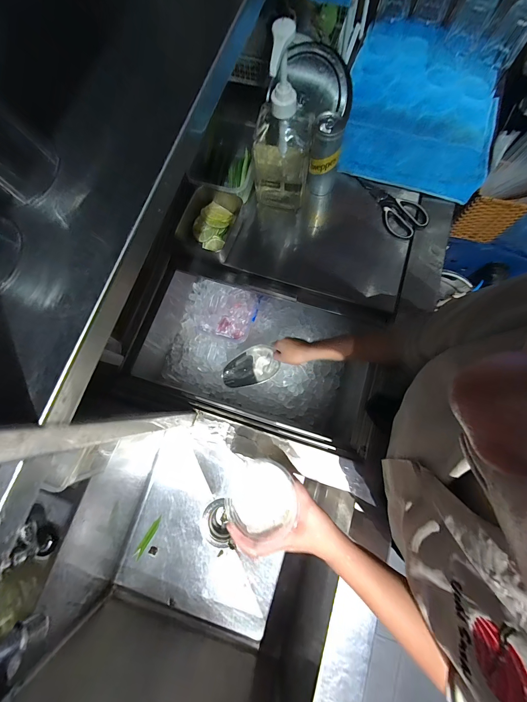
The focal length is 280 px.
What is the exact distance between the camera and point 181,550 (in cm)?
77.3

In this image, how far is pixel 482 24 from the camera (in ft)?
1.846

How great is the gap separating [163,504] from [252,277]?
656mm

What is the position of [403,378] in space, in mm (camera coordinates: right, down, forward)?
(246, 46, 492)

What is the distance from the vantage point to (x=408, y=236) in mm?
581

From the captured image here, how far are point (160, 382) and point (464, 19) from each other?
109.4cm

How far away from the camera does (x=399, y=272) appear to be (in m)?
0.581

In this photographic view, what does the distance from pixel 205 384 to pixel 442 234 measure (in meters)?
0.679

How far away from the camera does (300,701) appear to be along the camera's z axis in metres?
0.624

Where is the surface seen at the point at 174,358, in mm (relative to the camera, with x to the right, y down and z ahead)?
(-241, 16, 777)

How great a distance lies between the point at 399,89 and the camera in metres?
0.641

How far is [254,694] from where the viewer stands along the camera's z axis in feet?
2.029

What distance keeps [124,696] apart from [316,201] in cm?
101.4

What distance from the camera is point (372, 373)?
64.8 centimetres

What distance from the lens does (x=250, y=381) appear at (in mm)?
672

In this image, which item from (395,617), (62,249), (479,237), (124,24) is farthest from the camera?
(479,237)

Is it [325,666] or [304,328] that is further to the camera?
[304,328]

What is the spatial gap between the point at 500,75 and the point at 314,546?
40.51 inches

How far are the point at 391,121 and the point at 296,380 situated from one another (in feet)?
2.311

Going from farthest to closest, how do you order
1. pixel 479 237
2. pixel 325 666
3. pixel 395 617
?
pixel 479 237 → pixel 325 666 → pixel 395 617

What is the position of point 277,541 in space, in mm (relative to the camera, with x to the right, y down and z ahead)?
(18, 224, 348)

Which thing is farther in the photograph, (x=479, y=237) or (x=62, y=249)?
(x=479, y=237)

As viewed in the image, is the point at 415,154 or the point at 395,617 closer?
the point at 395,617
